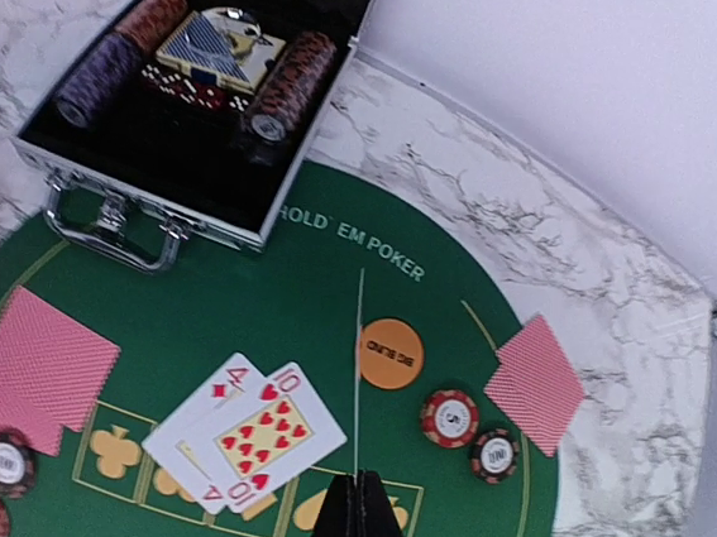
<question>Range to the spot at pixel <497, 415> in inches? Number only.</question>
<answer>12.1</answer>
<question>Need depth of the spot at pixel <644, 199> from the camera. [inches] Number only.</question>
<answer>16.2</answer>
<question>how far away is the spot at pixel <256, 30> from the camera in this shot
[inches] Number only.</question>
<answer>12.7</answer>
